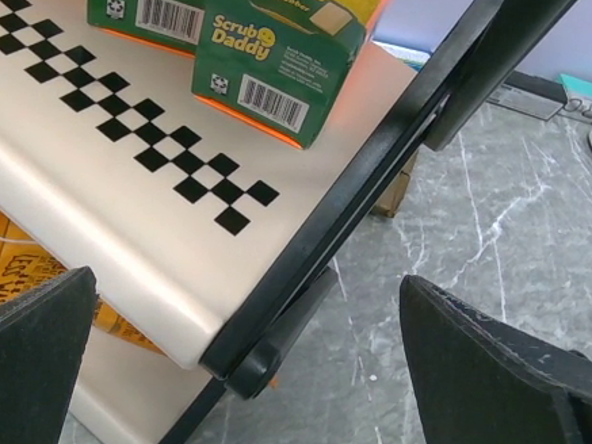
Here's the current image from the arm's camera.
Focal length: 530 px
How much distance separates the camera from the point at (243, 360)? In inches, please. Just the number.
8.1
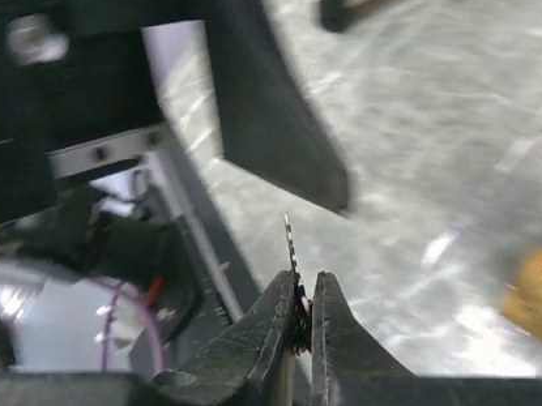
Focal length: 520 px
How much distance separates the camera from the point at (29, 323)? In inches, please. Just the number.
30.6
